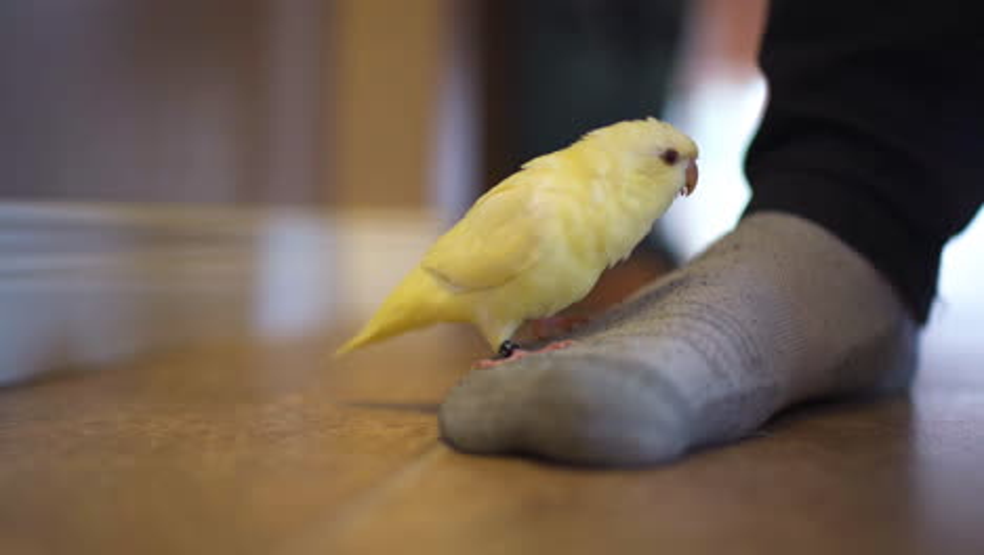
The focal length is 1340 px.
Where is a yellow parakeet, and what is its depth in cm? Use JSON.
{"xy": [543, 236], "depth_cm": 51.4}
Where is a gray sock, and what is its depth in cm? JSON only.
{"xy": [697, 356], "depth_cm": 49.2}
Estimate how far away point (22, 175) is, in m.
0.685
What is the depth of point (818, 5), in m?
0.626
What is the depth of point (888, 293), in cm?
61.0
